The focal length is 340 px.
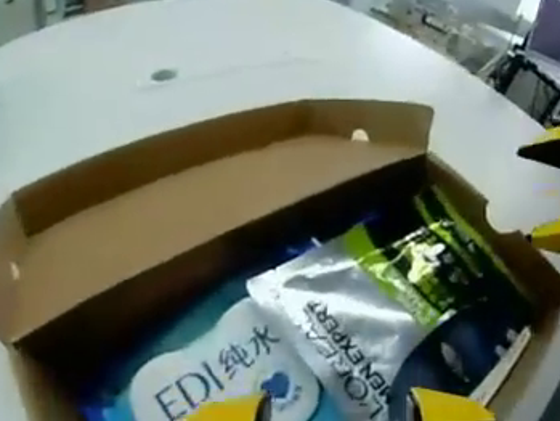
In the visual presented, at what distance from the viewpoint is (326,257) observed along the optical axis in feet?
0.617

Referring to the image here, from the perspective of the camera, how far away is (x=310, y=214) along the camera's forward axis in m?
0.198

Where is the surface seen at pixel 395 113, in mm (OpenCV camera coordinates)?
(95, -85, 268)

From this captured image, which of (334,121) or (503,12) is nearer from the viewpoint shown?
(334,121)

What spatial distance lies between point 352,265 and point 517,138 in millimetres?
530

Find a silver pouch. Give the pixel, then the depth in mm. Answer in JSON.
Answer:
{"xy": [352, 318], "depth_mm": 163}

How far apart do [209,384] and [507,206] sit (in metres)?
0.390

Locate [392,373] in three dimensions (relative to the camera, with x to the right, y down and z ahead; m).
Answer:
(0.052, 0.078, 0.143)

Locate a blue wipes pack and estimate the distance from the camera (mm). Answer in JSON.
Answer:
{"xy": [199, 380], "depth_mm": 156}

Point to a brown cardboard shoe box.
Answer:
(31, 302)

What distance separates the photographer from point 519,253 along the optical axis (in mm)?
192

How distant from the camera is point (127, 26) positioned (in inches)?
25.10

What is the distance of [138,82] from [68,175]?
0.263 m

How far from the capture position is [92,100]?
40.5 centimetres

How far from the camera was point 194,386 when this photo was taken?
0.504 ft

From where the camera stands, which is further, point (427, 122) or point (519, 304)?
point (427, 122)

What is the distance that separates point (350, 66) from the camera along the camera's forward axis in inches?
22.24

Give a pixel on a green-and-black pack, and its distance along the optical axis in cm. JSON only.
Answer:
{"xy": [464, 264], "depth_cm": 19.3}

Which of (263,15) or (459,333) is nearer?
(459,333)

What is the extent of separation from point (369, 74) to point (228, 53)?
0.248 m

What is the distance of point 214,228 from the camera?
0.562 feet
